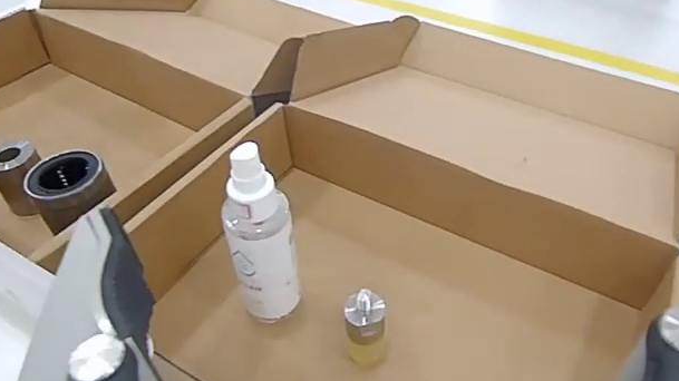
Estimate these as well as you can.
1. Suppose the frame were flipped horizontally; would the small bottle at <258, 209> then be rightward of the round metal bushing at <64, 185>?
no
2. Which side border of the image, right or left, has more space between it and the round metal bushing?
right
